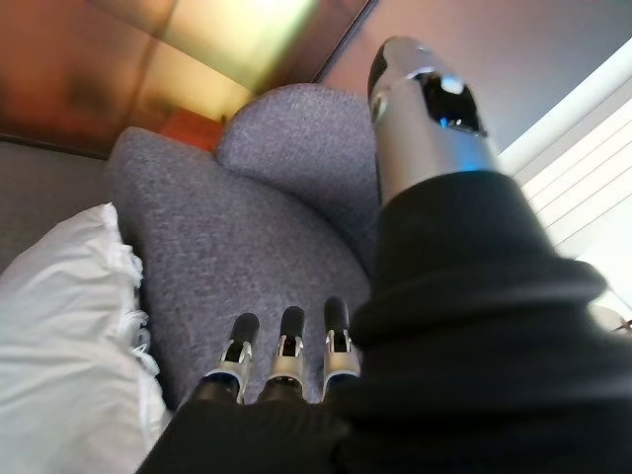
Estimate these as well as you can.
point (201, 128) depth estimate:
110 cm.
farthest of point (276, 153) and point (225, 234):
Point (276, 153).
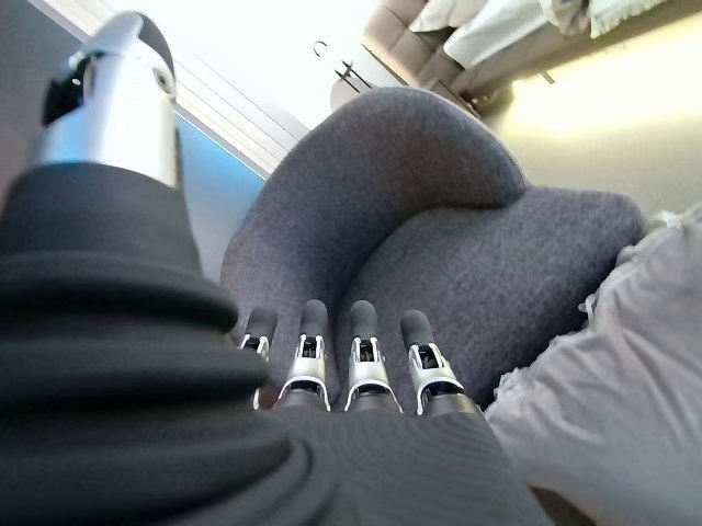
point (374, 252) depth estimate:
93 cm.
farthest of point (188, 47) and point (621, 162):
Point (188, 47).
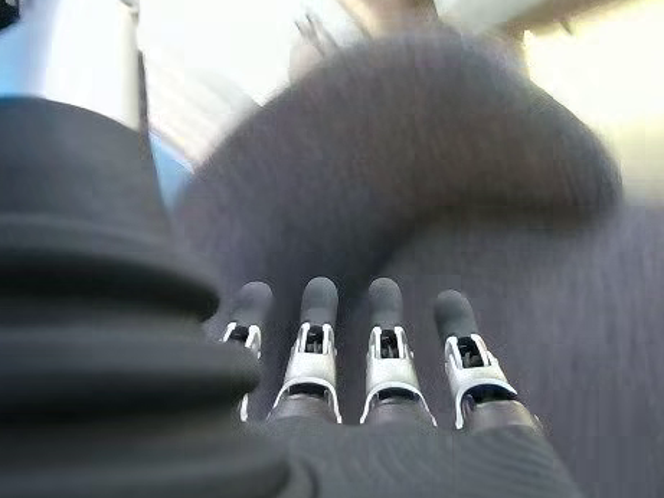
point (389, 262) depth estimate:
76 cm.
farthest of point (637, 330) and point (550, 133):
Point (550, 133).
